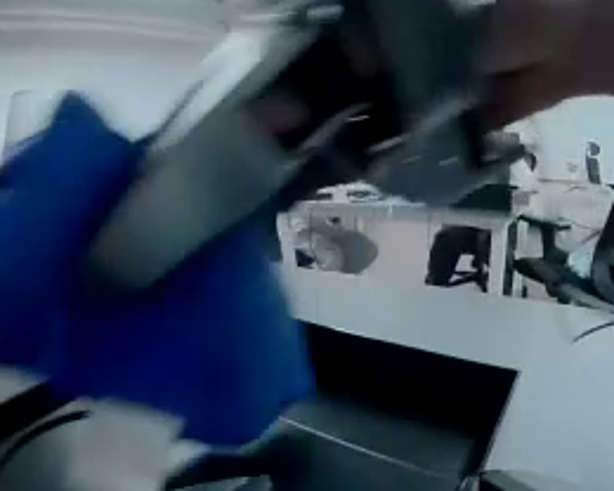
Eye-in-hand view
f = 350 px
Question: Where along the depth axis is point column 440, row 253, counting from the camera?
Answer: Depth: 214.1 cm.

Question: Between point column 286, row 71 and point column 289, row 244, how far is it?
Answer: Straight line: 188.1 cm.

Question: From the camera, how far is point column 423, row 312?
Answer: 45.4 cm or so.

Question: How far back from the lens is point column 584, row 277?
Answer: The depth is 117.3 cm.

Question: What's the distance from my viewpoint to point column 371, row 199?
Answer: It's about 162.2 cm away.

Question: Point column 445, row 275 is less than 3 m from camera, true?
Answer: yes

